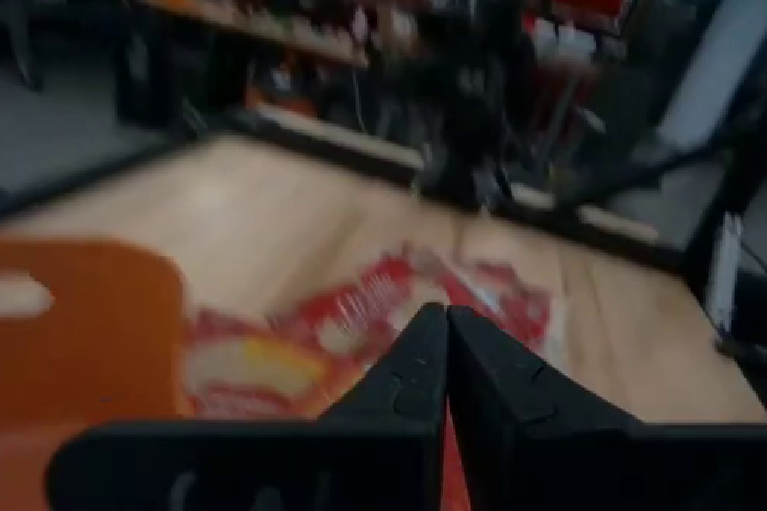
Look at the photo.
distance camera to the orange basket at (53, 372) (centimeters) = 26
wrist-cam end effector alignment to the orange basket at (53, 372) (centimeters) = 20 to the left, 10 down
